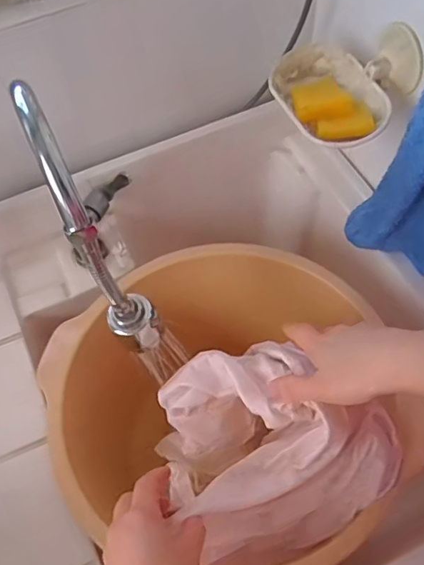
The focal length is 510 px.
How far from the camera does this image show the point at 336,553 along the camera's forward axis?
467mm

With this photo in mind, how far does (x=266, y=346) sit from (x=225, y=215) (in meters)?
0.332

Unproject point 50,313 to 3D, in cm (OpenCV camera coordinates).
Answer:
(-19.9, 3.9, 63.0)

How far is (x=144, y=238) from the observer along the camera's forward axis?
0.763 metres

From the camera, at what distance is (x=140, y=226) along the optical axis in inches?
29.88

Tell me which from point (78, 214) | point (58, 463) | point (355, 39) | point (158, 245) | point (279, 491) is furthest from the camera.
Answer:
point (158, 245)

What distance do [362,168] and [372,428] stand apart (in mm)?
368

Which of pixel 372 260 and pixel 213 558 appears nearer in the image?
pixel 213 558

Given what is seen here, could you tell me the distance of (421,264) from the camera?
591 millimetres

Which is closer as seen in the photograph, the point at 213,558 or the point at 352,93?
the point at 213,558

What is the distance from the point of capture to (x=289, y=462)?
44.7cm

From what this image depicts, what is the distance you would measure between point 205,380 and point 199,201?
1.198 feet

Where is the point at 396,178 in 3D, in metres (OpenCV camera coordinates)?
(0.193, -0.108, 0.535)

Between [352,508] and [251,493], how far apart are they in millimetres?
100

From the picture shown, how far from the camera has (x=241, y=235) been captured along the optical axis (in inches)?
31.52

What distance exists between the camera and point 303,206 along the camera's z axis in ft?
2.396

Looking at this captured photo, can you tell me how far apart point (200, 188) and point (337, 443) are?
455mm

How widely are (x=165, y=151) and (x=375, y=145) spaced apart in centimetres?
28.7

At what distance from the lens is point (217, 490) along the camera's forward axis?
0.440 metres

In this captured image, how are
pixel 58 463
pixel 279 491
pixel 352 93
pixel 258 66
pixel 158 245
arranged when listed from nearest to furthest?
1. pixel 279 491
2. pixel 58 463
3. pixel 352 93
4. pixel 258 66
5. pixel 158 245

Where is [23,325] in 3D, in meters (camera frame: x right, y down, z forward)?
(-0.227, 0.052, 0.614)

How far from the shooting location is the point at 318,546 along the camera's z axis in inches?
18.63
